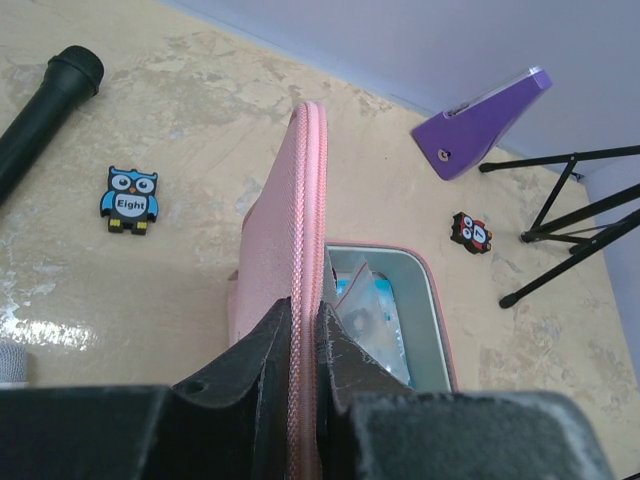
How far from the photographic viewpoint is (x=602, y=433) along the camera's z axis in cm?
61.9

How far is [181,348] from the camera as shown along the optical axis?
0.392m

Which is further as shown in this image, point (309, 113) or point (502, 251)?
point (502, 251)

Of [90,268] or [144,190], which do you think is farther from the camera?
[144,190]

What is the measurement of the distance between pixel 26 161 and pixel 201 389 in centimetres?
41.5

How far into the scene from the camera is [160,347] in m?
0.383

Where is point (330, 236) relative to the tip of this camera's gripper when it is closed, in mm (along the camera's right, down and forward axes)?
(14, -33, 375)

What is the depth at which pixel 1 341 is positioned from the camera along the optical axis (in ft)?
1.085

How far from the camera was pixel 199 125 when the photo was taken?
1.615 feet

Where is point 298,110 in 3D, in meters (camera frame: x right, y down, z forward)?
(-0.012, -0.057, 0.168)

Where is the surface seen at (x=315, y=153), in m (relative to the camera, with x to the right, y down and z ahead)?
(-0.004, -0.035, 0.154)

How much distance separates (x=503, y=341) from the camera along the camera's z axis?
595 mm

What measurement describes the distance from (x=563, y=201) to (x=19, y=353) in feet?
3.057

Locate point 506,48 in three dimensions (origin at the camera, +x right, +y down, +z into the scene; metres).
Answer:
(0.291, -0.314, 0.623)

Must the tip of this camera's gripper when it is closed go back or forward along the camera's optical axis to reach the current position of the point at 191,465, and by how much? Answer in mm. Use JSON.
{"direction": "back", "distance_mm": 109}

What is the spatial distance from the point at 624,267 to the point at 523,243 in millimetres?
273

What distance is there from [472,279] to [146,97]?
0.527 meters

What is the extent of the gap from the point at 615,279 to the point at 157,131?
0.887 m

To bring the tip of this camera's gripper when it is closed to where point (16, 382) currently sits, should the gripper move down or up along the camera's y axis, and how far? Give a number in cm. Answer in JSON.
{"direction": "down", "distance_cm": 8.3}

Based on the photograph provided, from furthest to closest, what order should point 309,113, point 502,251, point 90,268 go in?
point 502,251
point 90,268
point 309,113

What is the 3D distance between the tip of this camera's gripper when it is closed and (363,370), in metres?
0.068

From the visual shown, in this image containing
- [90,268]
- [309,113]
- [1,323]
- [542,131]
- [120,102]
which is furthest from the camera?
[542,131]

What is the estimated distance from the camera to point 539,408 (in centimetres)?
3.3

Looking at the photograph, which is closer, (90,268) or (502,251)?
(90,268)

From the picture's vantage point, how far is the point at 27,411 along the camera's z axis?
3.2cm

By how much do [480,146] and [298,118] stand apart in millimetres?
520

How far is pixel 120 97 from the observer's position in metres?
0.458
